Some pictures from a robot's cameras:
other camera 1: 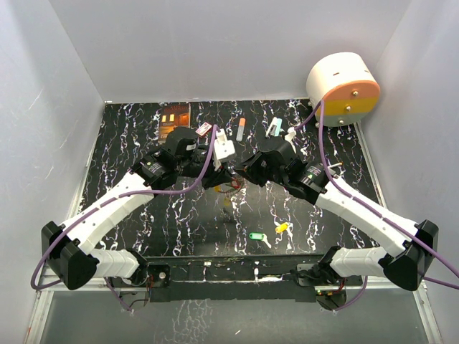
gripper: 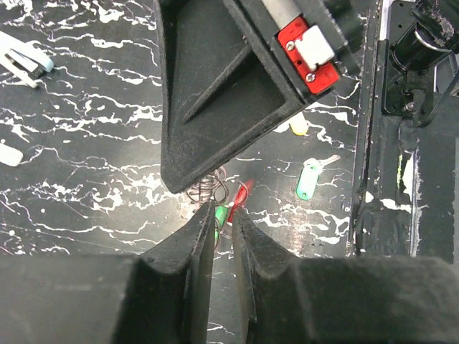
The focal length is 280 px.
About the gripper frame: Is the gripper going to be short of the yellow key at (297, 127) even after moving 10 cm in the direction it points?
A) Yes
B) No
A) Yes
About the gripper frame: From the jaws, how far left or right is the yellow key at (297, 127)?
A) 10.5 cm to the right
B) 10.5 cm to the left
A) 10.5 cm to the right
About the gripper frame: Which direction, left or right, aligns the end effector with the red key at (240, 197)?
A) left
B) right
B) right
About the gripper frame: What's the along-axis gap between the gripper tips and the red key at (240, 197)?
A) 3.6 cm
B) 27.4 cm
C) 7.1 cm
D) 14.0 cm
D) 14.0 cm
